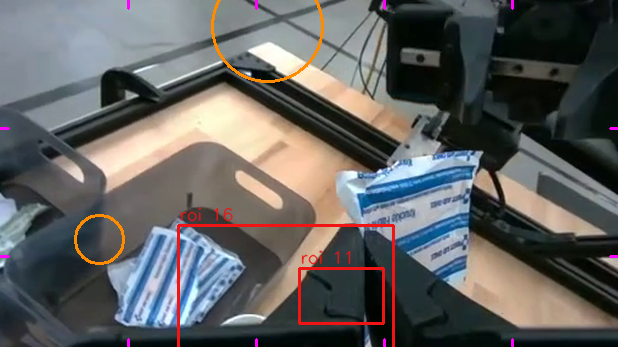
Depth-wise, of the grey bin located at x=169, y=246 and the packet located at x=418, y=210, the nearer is the packet.
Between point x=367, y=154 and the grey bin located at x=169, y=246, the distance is 0.294 m.
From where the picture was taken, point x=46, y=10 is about 1.978 m away.
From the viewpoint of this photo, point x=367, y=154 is 0.537 m away.
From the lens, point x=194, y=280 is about 0.330 m away.
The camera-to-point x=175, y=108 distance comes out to 0.512 m.
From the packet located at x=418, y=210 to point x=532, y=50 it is 0.141 m.
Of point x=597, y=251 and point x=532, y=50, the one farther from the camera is point x=597, y=251.
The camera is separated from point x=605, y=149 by 0.713 m.
